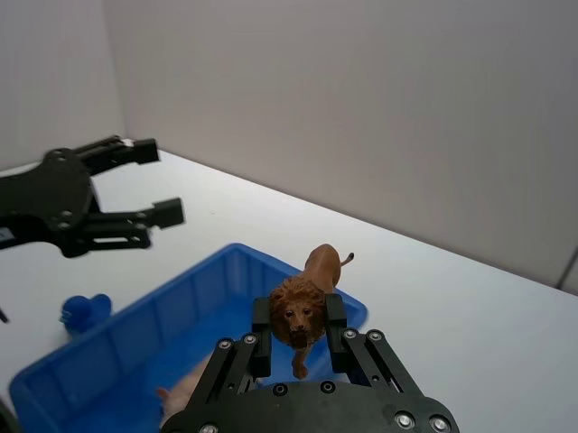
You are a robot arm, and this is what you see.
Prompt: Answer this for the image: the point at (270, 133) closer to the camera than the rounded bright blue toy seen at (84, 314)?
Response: No

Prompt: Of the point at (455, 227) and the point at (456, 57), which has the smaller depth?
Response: The point at (456, 57)

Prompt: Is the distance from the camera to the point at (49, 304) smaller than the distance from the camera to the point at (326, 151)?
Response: Yes

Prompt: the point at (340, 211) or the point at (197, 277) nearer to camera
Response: The point at (197, 277)

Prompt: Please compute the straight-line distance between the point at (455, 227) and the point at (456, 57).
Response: Around 23.5cm

